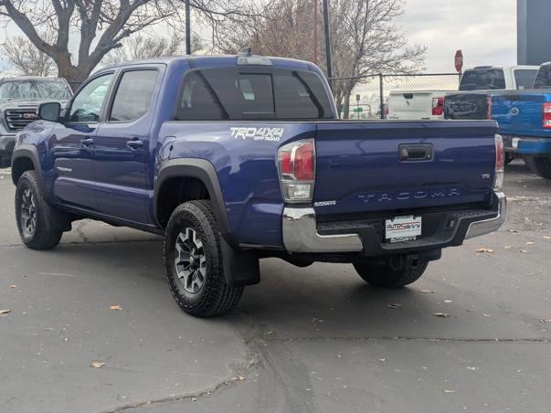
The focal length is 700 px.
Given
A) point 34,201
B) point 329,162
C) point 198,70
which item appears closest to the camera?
point 329,162

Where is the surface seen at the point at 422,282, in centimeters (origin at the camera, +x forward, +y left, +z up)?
(649, -136, -70)

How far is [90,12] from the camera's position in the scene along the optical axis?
2497 cm

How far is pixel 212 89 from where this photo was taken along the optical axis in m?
5.77

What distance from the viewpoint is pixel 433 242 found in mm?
4878

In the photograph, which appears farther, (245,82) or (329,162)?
(245,82)

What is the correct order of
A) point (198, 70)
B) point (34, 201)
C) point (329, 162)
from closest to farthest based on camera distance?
point (329, 162) < point (198, 70) < point (34, 201)

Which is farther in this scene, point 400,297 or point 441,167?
point 400,297

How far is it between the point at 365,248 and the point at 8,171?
544 inches

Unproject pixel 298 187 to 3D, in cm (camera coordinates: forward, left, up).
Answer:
(429, -14, 11)

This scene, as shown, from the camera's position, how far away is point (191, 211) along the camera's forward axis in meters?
5.04

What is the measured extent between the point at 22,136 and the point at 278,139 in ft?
14.3

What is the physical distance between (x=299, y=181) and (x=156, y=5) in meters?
22.3

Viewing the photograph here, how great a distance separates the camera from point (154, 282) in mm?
6263

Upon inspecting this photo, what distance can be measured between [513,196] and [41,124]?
7501mm

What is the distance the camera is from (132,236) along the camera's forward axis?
8414mm

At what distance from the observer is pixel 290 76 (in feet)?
20.5

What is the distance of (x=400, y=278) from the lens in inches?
239

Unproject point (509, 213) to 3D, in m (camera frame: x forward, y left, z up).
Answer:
(10.05, -3.35, -0.10)

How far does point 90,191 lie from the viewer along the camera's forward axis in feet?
20.8

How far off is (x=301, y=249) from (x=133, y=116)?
90.6 inches

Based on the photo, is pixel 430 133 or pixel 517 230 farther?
pixel 517 230

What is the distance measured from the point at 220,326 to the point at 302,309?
0.79m
